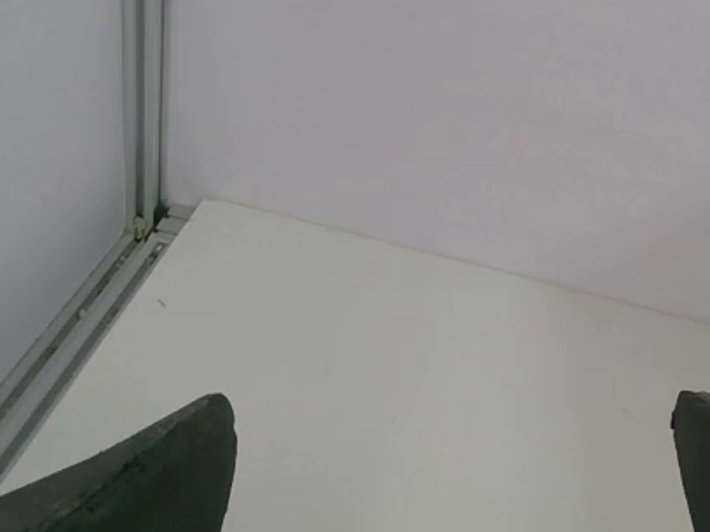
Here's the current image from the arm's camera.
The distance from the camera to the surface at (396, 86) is 70.7 centimetres.
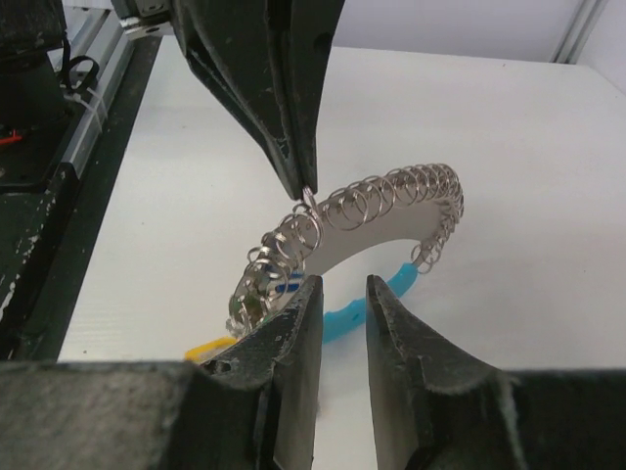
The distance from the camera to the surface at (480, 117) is 52.7 centimetres.
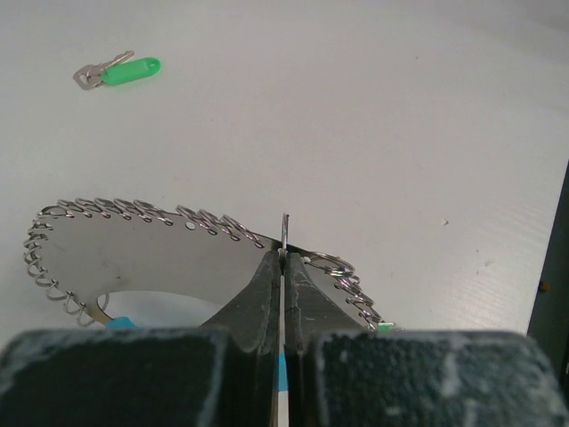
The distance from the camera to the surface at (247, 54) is 33.1 centimetres.
